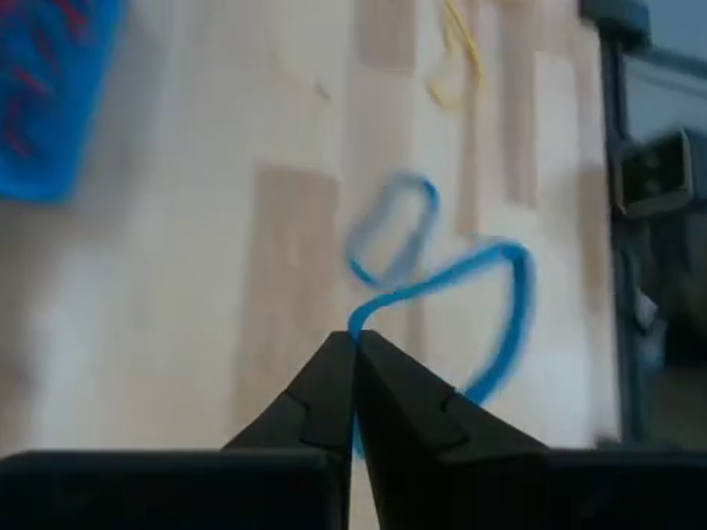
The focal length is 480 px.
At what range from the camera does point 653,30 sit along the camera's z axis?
1.220 feet

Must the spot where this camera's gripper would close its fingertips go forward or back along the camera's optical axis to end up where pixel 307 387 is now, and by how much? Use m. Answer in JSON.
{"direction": "back", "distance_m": 0.035}

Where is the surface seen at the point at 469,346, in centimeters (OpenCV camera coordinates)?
(6.5, 4.6, 27.6)

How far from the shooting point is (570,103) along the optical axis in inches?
13.09

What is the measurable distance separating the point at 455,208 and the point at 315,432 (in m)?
0.243

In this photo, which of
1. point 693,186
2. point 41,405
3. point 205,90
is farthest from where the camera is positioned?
point 693,186

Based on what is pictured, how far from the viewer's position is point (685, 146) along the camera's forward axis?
0.927 feet

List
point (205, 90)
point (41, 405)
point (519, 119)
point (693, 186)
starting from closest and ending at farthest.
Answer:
point (41, 405)
point (205, 90)
point (693, 186)
point (519, 119)

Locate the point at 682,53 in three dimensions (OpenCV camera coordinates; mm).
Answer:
(247, -159, 379)

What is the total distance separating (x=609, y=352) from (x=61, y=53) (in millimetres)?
353

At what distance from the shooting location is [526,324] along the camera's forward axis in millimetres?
290

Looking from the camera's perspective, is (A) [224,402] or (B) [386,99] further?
(B) [386,99]

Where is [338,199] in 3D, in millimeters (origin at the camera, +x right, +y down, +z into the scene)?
(-9, -36, 266)

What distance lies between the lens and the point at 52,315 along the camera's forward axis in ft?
0.687

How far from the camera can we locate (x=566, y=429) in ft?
0.941

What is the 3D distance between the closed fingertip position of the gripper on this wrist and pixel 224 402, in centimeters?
14.2

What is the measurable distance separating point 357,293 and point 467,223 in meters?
0.083

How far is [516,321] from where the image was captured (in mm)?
289

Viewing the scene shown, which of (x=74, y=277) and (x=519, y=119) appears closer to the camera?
(x=74, y=277)

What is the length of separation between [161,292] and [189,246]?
0.027 metres

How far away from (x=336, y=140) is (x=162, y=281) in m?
0.124

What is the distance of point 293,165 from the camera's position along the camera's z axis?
0.857 feet

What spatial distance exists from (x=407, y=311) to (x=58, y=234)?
0.599ft

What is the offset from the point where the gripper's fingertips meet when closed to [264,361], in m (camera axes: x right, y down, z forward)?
(-0.046, 0.029, 0.128)

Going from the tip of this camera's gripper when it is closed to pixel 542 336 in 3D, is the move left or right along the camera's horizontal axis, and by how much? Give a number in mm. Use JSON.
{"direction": "right", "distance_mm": 111}

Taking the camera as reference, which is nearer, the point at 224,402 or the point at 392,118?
the point at 224,402

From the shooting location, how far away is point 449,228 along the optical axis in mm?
285
